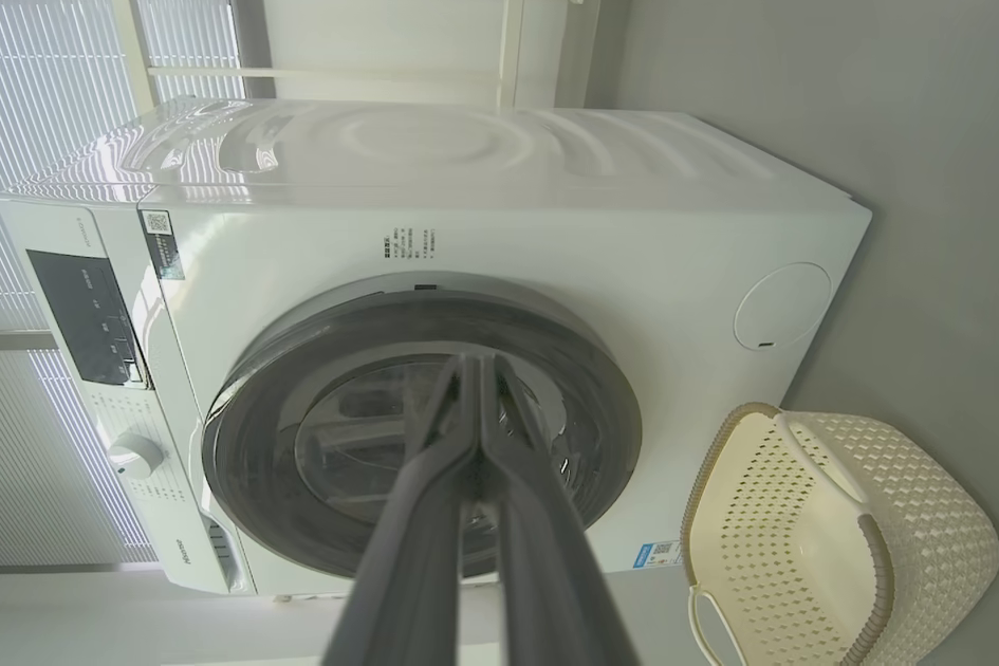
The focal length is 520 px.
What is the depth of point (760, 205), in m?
0.503
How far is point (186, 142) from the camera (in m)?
0.585
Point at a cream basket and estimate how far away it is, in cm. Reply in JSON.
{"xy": [838, 537], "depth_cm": 58.0}
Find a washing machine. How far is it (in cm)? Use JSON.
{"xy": [279, 246], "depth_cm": 46.3}
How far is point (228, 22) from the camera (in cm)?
123.7
